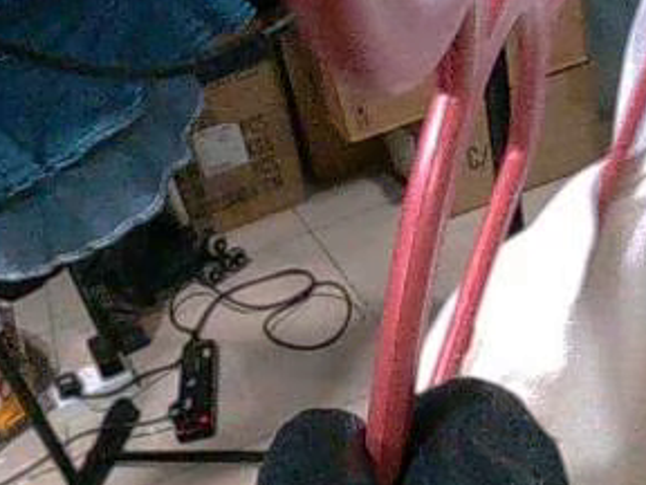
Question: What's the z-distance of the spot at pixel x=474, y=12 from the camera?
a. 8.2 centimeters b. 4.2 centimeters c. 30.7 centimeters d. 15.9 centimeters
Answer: a. 8.2 centimeters

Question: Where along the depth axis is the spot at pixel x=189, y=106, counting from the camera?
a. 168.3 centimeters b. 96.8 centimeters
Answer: b. 96.8 centimeters

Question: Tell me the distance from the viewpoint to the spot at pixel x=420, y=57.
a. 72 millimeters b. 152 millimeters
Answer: a. 72 millimeters

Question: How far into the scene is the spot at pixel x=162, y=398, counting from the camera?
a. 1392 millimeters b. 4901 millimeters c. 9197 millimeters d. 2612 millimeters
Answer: a. 1392 millimeters

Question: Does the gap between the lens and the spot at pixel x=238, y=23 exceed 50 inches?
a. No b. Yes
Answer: a. No

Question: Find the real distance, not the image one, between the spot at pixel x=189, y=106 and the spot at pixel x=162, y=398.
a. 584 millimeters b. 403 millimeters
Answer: a. 584 millimeters

